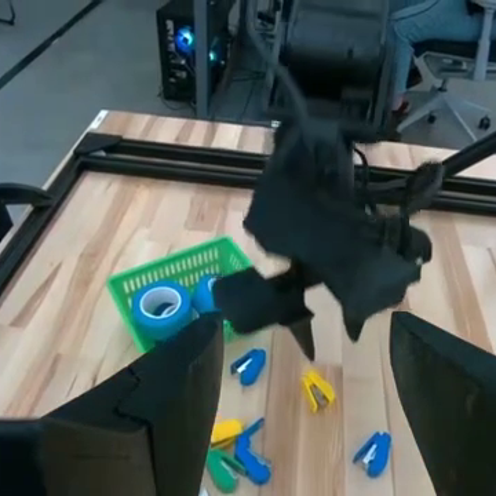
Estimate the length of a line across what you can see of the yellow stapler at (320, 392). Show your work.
True span ≈ 3.8 cm
Edge pixels: (310, 371), (326, 406)
Apparent span = sqrt((326 - 310)^2 + (406 - 371)^2) = 38 px
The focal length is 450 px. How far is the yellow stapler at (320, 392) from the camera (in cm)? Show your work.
Depth = focal length * true span / apparent span = 450 * 3.8 / 38 = 45.0 cm
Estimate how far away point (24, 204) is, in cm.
62.5
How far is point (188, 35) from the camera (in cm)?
224.4
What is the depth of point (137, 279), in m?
0.49
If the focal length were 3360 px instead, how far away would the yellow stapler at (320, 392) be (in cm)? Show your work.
Depth = focal length * true span / apparent span = 3360 * 3.8 / 38 = 336.0 cm
